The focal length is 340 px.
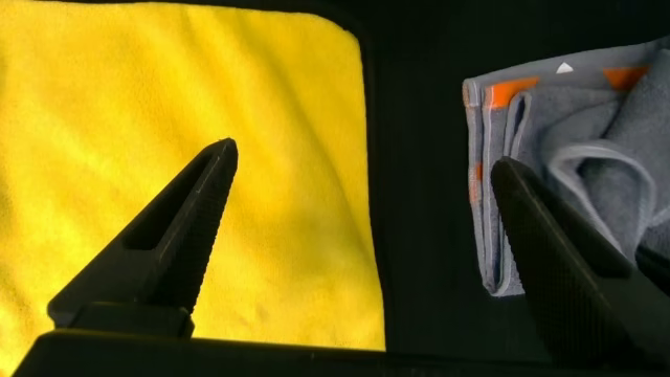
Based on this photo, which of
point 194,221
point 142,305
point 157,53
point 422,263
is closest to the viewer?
point 142,305

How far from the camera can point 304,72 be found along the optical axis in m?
0.233

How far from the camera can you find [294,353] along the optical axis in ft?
0.171

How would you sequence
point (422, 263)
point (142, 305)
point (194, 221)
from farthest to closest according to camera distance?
point (422, 263) > point (194, 221) > point (142, 305)

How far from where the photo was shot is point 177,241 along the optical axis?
0.263ft

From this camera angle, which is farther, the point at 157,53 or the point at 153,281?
the point at 157,53

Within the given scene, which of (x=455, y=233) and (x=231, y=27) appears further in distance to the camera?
(x=455, y=233)

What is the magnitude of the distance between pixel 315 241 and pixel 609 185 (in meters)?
0.208

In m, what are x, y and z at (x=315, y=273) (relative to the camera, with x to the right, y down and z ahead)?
(-0.009, 0.064, 0.248)

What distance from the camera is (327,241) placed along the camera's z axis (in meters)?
0.247

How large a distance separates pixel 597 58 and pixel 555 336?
0.819 feet

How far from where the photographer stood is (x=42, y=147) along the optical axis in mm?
209

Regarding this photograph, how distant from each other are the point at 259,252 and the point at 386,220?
97mm

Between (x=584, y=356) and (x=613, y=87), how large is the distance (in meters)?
0.255

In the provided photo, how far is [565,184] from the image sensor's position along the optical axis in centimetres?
23.3

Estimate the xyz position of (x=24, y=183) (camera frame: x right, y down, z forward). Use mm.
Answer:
(-191, -2, 210)

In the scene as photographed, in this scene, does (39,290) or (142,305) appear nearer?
(142,305)

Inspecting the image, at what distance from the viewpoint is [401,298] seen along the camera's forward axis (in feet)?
0.858

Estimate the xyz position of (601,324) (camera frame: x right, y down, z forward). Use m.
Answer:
(0.057, 0.029, 0.070)

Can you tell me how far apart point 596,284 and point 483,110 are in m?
0.194

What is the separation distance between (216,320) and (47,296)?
108 millimetres

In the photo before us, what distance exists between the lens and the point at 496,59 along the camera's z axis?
248mm

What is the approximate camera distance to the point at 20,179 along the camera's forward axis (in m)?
0.209
